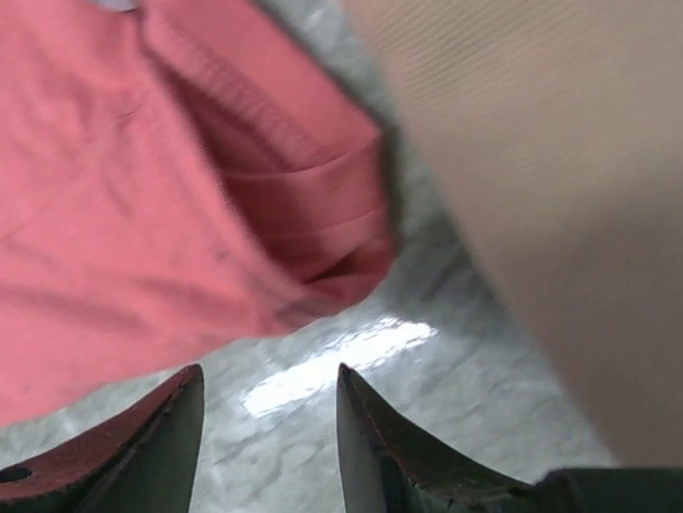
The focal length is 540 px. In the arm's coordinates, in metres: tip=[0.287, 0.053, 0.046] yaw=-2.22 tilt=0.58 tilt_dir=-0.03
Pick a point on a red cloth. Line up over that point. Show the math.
Red cloth: at (93, 195)
Where the gripper would land: (313, 325)
Error right in the picture ≈ -0.081 m
Error up in the picture ≈ 0.040 m
Picture right, in the arm's axes = (cos(yaw), sin(yaw)) = (cos(-2.22), sin(-2.22)) = (-0.605, -0.797)
Picture up, in the arm's axes = (-sin(yaw), cos(yaw)) = (0.797, -0.605)
Move = error right × picture right + error up × picture up = -0.081 × (-0.605, -0.797) + 0.040 × (0.797, -0.605) = (0.081, 0.040) m
Target = tip + move = (0.287, 0.053) + (0.081, 0.040) = (0.368, 0.093) m
Length of the move = √(0.081² + 0.040²) = 0.090 m
Lined up to begin with (within 0.02 m)? 0.090 ≥ 0.02, so no
